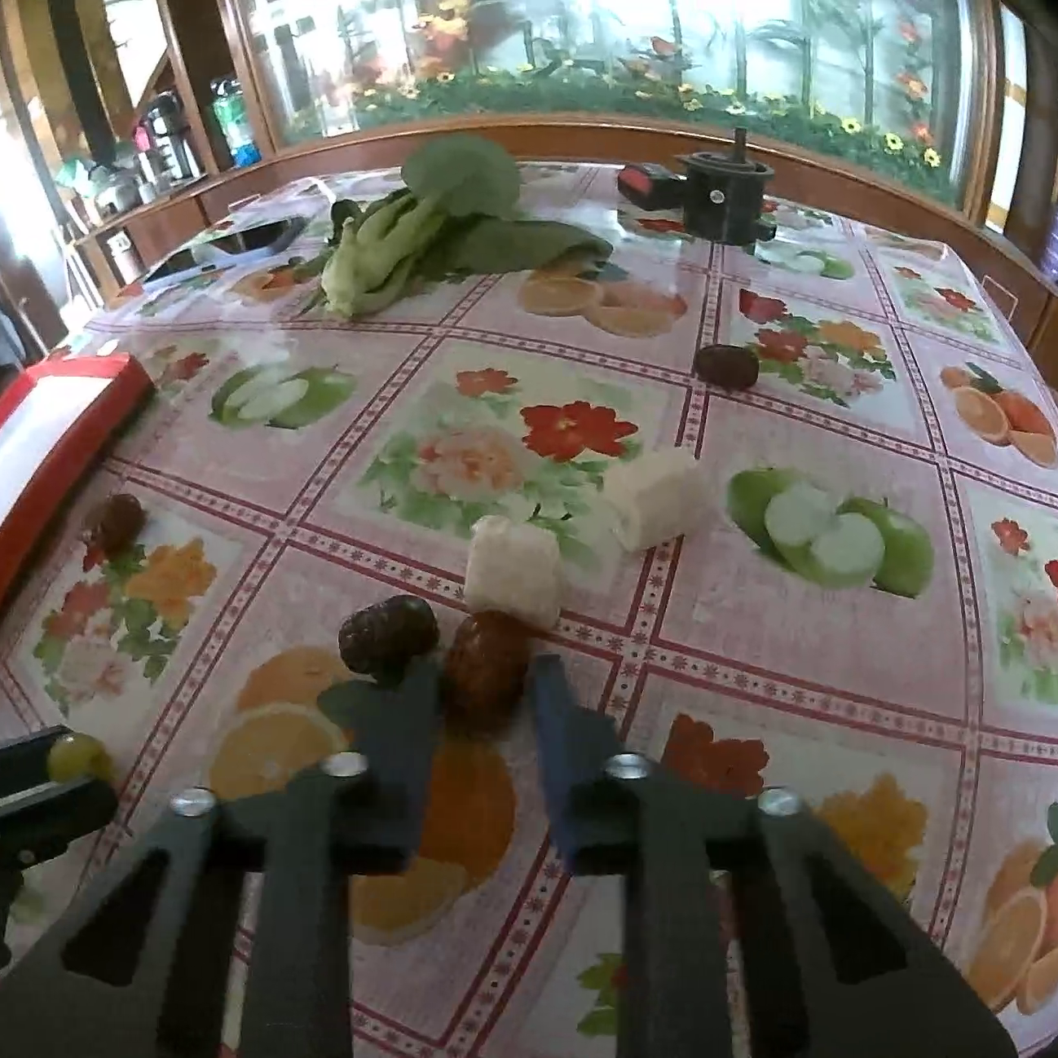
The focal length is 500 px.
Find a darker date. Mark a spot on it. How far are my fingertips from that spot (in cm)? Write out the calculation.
Where the fingertips would meet: pixel (484, 680), depth ≈ 12.9 cm
Darker date: pixel (387, 632), depth ≈ 12.5 cm
Ahead = object depth − fingertip depth = 12.5 − 12.9 = -0.4 cm
Right of the fingertips ≈ -2.5 cm
Down from the fingertips ≈ -1.3 cm
Distance = √(ahead² + right² + down²) = √((-0.4)² + (-2.5)² + (-1.3)²) = 2.8 cm
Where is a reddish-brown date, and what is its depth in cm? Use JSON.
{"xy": [487, 669], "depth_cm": 11.7}
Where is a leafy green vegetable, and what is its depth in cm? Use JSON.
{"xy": [420, 227], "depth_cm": 25.1}
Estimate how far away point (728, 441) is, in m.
0.169
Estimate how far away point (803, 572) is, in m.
0.134
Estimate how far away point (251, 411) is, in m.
0.213
